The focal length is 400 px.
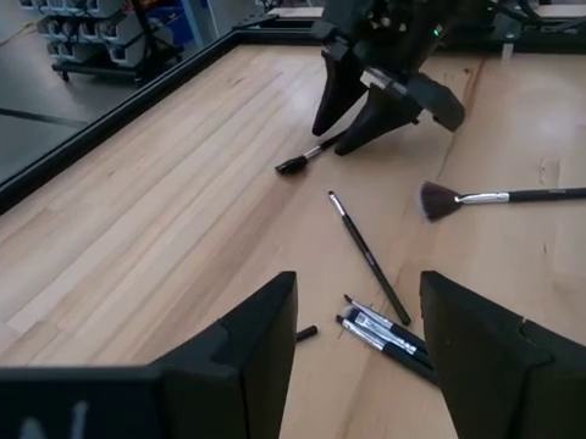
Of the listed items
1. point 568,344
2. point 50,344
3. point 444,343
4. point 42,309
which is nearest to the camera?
point 568,344

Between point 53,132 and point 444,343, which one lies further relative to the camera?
point 53,132

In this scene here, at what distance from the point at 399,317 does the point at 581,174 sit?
203mm

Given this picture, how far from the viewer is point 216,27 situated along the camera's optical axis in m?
2.88

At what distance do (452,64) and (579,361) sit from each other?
0.50 m

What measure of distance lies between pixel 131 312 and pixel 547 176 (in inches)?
13.27

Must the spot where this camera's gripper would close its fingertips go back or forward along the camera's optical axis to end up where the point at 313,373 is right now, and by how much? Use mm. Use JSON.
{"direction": "forward", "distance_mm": 117}

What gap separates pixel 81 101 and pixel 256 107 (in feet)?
9.38

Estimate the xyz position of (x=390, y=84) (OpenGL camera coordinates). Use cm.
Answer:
(8.2, 11.3, -32.7)

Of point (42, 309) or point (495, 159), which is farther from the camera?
point (495, 159)

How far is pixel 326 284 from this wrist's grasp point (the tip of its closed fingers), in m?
0.16

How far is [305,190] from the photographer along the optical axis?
0.35 meters

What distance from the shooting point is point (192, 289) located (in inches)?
11.44

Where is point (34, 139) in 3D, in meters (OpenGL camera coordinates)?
(-1.576, 0.490, -2.544)

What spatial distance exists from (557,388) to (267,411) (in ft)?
0.16

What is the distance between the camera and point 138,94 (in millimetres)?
536

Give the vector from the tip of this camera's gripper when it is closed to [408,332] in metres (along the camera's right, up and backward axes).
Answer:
(0.049, -0.046, -0.119)

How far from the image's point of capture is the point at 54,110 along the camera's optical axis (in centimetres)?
283.5

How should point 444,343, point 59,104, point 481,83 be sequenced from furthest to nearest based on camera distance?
point 59,104, point 481,83, point 444,343

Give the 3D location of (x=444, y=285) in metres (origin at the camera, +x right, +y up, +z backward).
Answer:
(0.036, -0.016, -0.090)

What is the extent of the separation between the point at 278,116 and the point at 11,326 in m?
0.31

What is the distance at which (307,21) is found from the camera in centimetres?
64.6

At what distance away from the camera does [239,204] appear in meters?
0.35

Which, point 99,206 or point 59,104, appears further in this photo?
point 59,104

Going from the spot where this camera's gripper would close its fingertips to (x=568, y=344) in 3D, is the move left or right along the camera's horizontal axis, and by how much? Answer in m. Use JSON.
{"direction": "right", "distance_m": 0.027}

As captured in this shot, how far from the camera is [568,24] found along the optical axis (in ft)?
1.46

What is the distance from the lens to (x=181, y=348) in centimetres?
6.7
